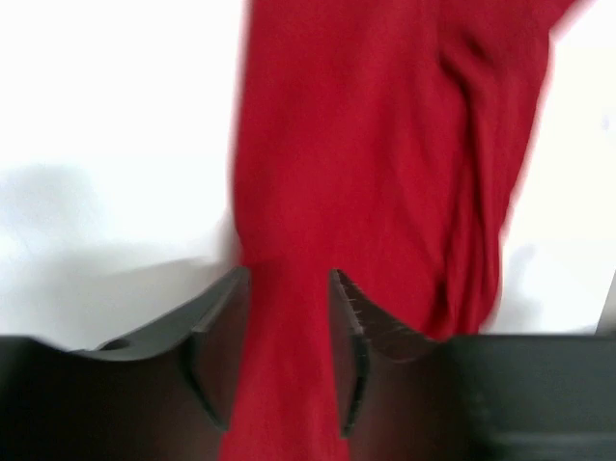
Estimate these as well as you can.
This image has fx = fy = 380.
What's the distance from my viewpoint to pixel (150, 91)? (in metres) 0.146 metres
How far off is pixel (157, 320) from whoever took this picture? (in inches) 3.6 inches
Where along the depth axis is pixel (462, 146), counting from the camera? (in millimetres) 258 millimetres
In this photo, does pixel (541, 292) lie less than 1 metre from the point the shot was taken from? Yes
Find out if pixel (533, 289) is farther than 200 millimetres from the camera Yes
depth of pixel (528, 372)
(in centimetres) 3.2 centimetres
